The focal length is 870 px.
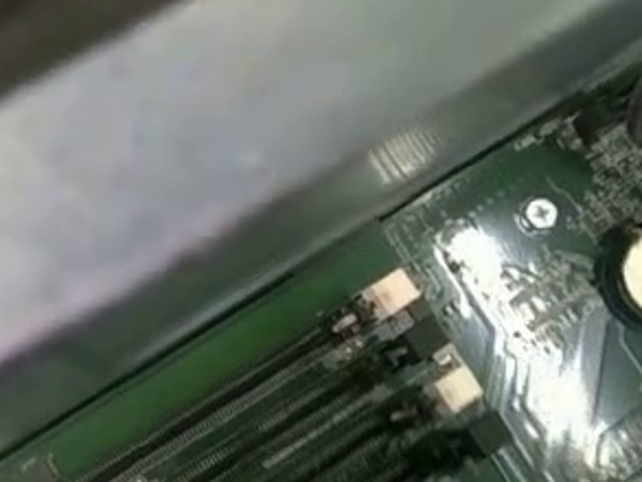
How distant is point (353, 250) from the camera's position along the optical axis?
181 mm

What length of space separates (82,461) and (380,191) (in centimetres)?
7.7

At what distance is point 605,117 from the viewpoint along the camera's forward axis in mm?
194

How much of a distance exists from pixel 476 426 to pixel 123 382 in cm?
6.8

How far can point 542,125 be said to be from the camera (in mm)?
188

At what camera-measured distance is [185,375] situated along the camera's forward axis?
17.0 cm

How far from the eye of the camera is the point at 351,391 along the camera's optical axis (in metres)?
0.17

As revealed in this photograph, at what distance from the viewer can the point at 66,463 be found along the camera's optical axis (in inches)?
6.46

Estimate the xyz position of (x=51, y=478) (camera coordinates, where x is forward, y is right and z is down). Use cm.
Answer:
(16.3, -5.2, 4.6)

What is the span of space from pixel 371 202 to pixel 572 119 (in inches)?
2.23

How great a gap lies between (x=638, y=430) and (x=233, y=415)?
83 millimetres

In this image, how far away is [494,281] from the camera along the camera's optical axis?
18.4cm

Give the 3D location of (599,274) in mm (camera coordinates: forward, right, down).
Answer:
(187, 58, 7)

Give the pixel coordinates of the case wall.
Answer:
(86, 150)

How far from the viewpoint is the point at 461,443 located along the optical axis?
0.571ft
